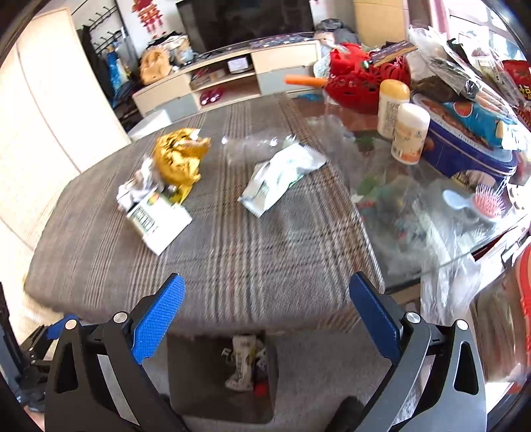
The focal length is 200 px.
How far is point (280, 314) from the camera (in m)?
0.17
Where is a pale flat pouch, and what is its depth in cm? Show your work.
Location: (282, 175)
Endpoints: (267, 161), (289, 187)
Apparent size = √((289 − 267)² + (187 − 161)²) = 34 px
Actual size ≈ 4.2 cm
Depth = focal length × actual size / apparent size = 200 × 4.2 / 34 = 24.7 cm
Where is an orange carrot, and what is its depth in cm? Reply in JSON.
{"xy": [304, 80], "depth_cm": 34.9}
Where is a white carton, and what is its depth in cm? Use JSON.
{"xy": [159, 222], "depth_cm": 23.7}
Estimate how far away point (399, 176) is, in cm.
27.2
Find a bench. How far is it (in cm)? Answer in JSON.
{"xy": [99, 266], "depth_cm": 25.0}
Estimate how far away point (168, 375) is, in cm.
43.9
